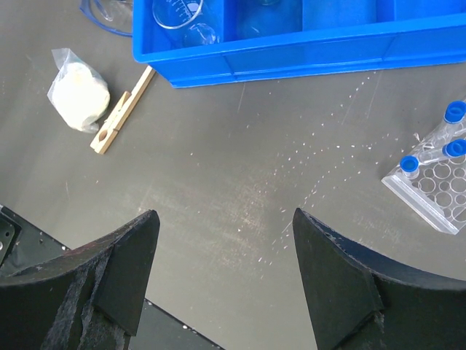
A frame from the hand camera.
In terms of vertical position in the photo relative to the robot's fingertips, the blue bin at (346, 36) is further up.
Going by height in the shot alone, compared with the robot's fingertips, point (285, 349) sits lower.
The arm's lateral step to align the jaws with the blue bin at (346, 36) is 10 cm right.
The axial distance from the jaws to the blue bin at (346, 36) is 17 cm.
